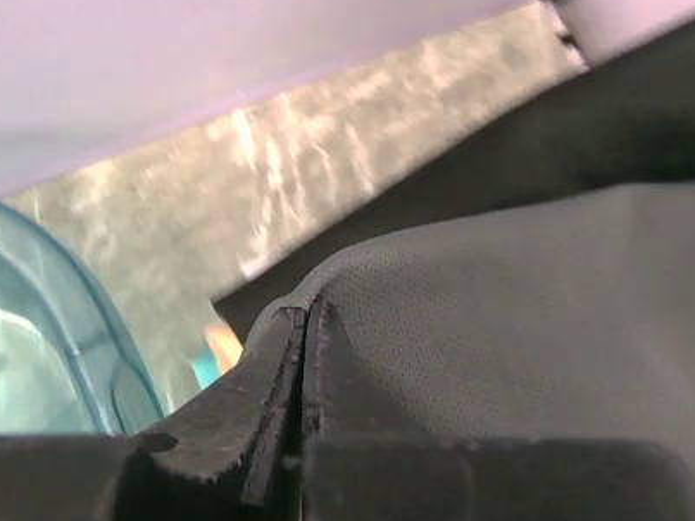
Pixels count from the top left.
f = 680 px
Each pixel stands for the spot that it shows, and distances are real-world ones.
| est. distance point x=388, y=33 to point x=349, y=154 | 5.6 cm |
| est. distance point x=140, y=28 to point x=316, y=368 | 14.7 cm |
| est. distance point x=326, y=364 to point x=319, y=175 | 21.0 cm |
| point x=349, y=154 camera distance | 31.1 cm |
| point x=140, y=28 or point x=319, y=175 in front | Point x=140, y=28 |
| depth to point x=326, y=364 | 10.5 cm |
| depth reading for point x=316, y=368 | 10.3 cm |
